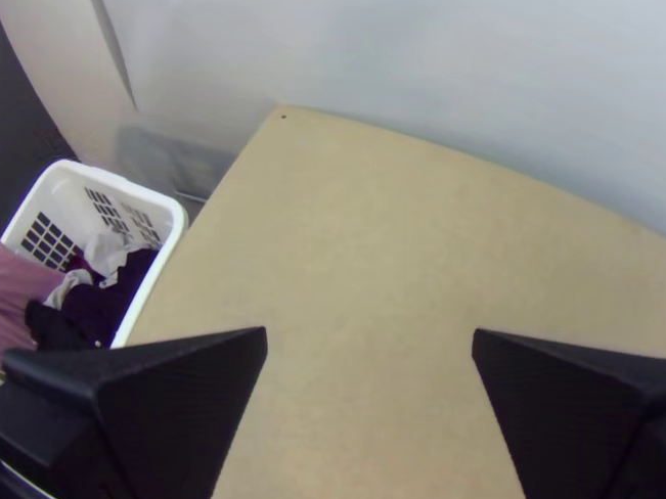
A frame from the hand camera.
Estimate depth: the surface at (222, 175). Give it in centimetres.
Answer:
I'd say 77.0 centimetres.
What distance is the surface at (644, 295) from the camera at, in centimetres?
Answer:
34.9 centimetres or so.
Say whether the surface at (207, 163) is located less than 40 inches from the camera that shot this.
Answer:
yes
